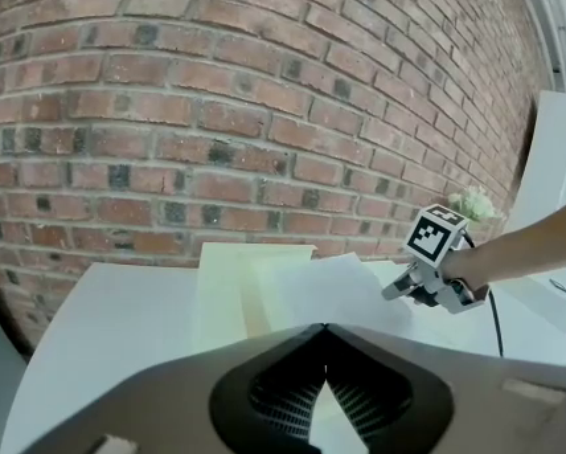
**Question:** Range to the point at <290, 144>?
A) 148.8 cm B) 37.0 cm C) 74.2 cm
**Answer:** B

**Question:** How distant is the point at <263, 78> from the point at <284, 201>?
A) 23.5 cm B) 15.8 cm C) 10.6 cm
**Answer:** A

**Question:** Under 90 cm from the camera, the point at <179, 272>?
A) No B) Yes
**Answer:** B

